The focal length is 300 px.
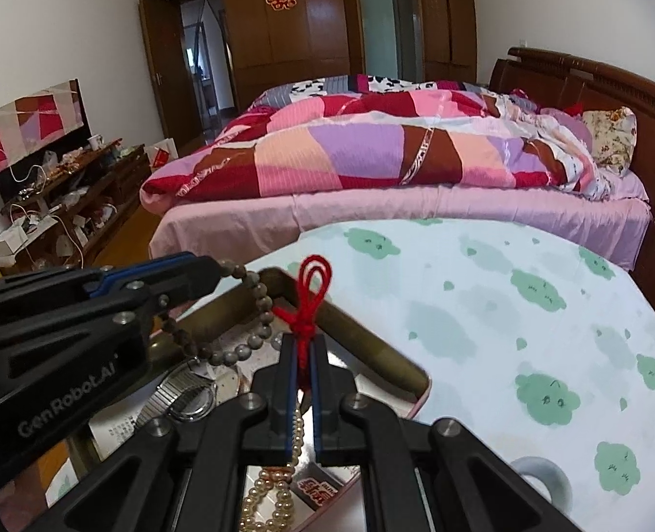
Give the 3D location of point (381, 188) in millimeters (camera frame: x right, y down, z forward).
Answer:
(142, -199, 744)

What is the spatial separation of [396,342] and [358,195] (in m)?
0.554

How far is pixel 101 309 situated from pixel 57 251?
166.7 cm

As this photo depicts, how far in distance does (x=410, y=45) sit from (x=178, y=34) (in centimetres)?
280.7

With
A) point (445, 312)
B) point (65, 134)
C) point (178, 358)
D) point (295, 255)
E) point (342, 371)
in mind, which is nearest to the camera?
point (342, 371)

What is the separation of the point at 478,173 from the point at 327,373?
0.832 metres

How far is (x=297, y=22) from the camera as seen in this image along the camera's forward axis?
7.272 ft

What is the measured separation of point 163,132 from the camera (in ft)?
8.896

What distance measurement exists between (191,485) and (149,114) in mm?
3371

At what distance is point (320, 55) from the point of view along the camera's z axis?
246.4 cm

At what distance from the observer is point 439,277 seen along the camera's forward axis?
0.907 feet

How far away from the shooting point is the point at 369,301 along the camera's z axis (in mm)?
258

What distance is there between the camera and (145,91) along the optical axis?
226.2 centimetres

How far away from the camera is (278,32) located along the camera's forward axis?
2269 mm

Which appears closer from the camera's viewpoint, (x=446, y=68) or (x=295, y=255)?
(x=295, y=255)

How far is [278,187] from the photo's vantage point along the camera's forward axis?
0.727m

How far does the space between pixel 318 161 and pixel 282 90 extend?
1.176m

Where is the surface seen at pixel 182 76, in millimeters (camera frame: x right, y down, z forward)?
(-1751, -2401, 2866)

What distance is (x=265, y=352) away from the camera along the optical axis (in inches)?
8.47

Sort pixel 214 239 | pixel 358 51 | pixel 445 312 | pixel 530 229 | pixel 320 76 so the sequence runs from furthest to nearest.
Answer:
1. pixel 320 76
2. pixel 358 51
3. pixel 214 239
4. pixel 530 229
5. pixel 445 312

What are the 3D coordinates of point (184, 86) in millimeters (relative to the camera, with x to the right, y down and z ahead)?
(-1749, -2291, 2963)

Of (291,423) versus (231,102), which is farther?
(231,102)

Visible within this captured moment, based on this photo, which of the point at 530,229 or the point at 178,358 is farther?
the point at 530,229
